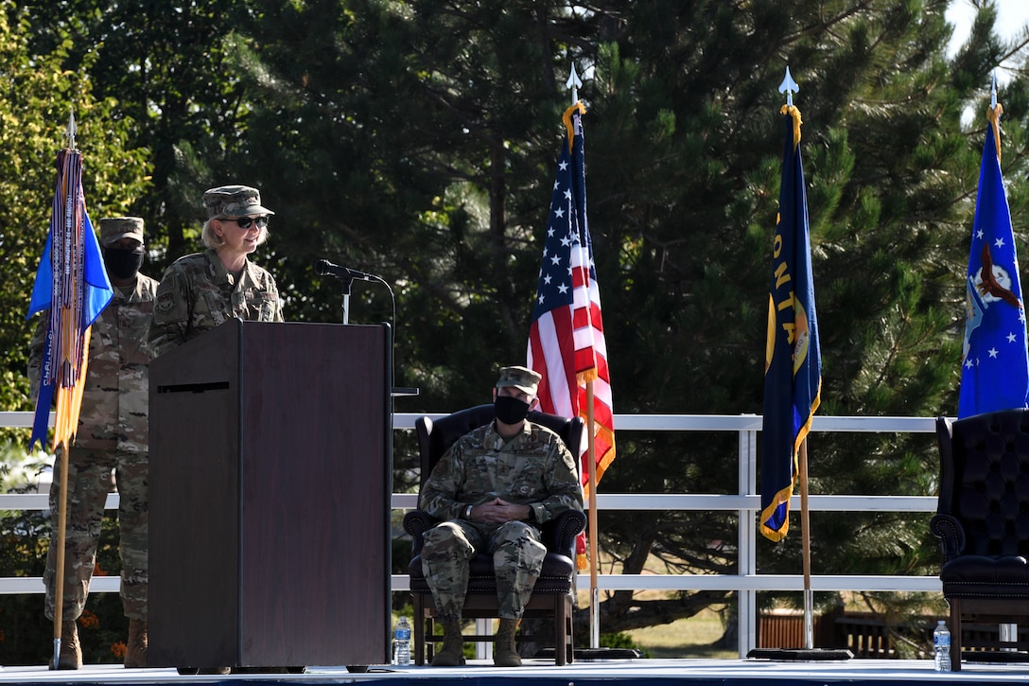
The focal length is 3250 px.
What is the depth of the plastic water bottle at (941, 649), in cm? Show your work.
Endpoints: (941, 620), (943, 671)
Actual span ~ 22.5 cm
Span in pixels = sqrt((943 - 941)**2 + (671 - 620)**2) = 51 px
Depth = focal length * actual span / span in pixels = 3250 * 22.5 / 51 = 1433.8 cm
